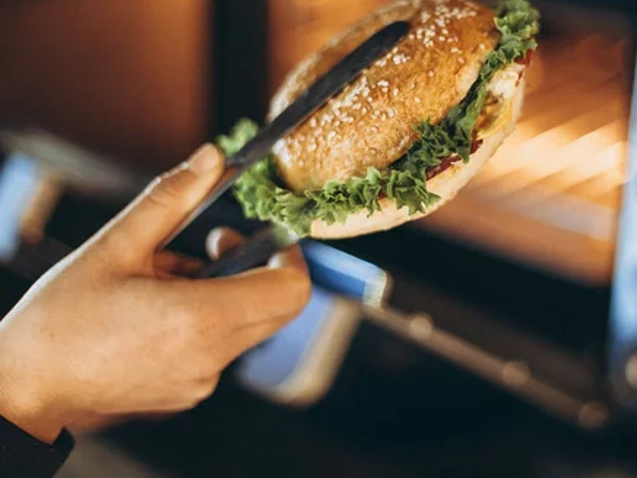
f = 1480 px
Question: What depth would a depth sensor at the camera report for the sandwich?
A: 66 mm B: 136 mm C: 281 mm D: 582 mm
Answer: D

Question: Measure the sandwich for me, longest side.
A: 230 mm B: 138 mm
Answer: B

